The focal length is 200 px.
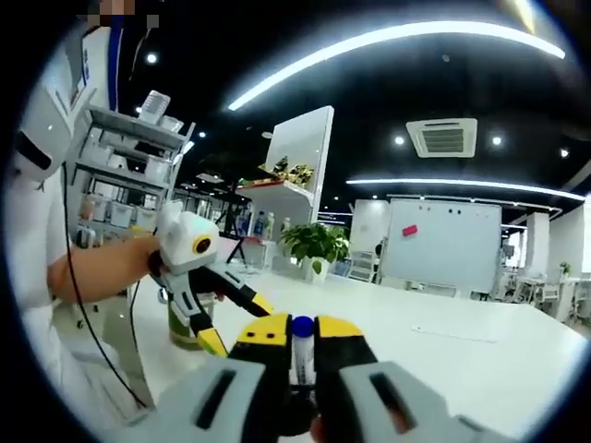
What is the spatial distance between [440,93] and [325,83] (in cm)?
154.5

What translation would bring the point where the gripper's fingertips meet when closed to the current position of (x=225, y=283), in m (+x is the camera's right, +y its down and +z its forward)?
(-0.125, 0.034, 0.121)

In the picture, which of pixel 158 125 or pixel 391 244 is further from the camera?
pixel 158 125

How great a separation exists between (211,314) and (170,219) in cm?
17.7

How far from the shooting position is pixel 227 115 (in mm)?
3020

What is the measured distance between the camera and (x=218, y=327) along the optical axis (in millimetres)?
333

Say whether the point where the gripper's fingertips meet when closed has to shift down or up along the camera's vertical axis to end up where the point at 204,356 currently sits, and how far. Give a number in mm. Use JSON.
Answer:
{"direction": "down", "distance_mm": 159}

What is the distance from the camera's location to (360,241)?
17.310 ft

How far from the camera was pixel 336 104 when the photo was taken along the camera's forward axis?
2.49 metres

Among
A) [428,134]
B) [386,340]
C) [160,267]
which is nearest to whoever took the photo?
[160,267]

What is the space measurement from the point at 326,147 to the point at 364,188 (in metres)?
4.04

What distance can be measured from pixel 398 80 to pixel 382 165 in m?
2.20

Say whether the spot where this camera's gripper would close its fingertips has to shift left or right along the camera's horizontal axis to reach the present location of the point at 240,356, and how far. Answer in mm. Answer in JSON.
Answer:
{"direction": "left", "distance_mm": 37}

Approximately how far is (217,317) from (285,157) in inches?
41.48

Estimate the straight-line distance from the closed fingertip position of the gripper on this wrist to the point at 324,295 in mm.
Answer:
673

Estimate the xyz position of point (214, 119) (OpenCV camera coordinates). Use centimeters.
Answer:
(-178.4, -198.8, 311.7)

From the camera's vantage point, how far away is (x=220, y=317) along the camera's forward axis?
382mm

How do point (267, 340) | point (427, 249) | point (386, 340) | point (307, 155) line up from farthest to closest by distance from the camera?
point (307, 155)
point (427, 249)
point (386, 340)
point (267, 340)

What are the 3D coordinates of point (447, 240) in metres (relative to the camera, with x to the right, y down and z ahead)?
(0.962, 0.131, 1.067)

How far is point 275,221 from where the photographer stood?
4.898ft

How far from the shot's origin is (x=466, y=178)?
3034 millimetres

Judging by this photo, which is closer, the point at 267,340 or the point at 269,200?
the point at 267,340

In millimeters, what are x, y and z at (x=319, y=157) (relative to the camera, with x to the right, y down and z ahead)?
(105, -481, 1410)

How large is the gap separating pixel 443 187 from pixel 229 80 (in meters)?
4.98

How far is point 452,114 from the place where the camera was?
6.003 feet

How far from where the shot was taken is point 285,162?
3.997ft

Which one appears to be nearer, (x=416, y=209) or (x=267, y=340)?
(x=267, y=340)
